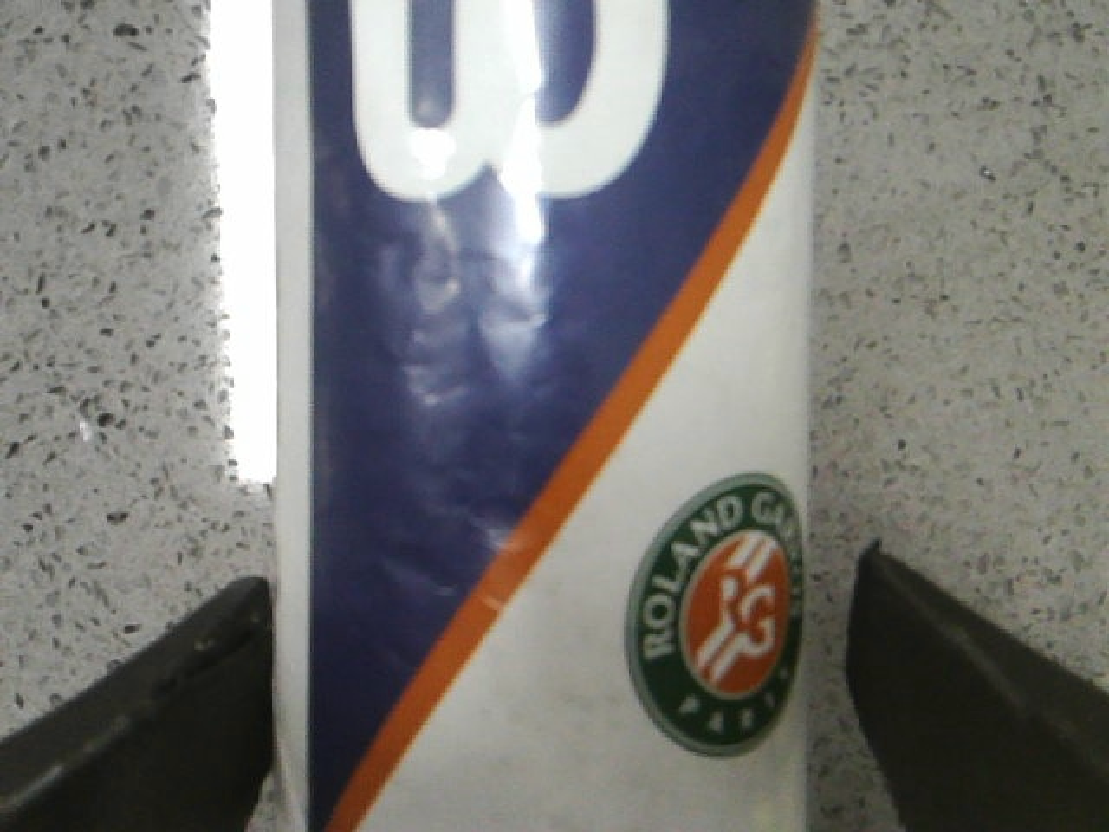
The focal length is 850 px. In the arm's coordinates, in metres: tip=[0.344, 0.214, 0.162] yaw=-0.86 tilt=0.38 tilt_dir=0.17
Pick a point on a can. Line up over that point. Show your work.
Can: pixel (536, 347)
Where the gripper would land: (571, 630)
Gap right in the image ≈ -0.011 m
Gap up in the image ≈ 0.038 m
Image right, in the arm's axes = (cos(yaw), sin(yaw)) = (cos(-0.86), sin(-0.86)) = (0.652, -0.758)
Image up, in the arm's axes = (-sin(yaw), cos(yaw)) = (0.758, 0.652)
Move = gap right * image right + gap up * image up = -0.011 * (0.652, -0.758) + 0.038 * (0.758, 0.652) = (0.022, 0.033) m
New position = tip + move = (0.344, 0.214) + (0.022, 0.033) = (0.366, 0.247) m
Length of the move = sqrt(0.022^2 + 0.033^2) = 0.040 m
Lined up to begin with (within 0.02 m)? 0.040 >= 0.02, so no
